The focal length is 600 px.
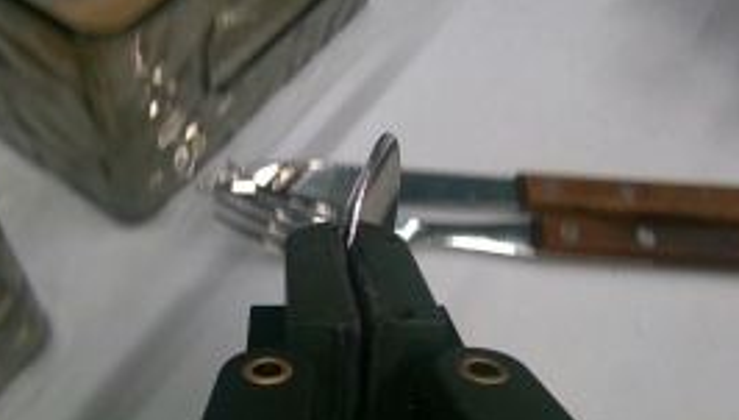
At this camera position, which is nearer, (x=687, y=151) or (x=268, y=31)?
(x=268, y=31)

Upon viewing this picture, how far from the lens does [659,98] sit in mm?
268

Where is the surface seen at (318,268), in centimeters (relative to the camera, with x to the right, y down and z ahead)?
(-0.8, 0.9, 9.2)

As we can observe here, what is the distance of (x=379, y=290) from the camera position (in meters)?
0.085

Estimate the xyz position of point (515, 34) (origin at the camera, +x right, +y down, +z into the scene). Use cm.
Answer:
(6.1, -7.5, 27.3)

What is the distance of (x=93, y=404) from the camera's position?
15.2 centimetres

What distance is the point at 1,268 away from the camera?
0.398 feet

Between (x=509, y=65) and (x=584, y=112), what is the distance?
3.5cm

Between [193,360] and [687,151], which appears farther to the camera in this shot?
[687,151]

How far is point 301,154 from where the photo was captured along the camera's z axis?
21.2cm

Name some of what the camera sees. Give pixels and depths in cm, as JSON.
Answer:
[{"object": "spoon", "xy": [376, 184], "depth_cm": 13.0}]

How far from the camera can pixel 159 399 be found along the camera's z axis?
15.7 centimetres

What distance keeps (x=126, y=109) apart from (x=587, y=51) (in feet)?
0.682

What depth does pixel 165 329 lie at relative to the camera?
0.168 m

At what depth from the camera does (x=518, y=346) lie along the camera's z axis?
19.0cm

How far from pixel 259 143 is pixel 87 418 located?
0.106 m

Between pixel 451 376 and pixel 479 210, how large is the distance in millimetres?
144

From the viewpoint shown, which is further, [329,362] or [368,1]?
[368,1]
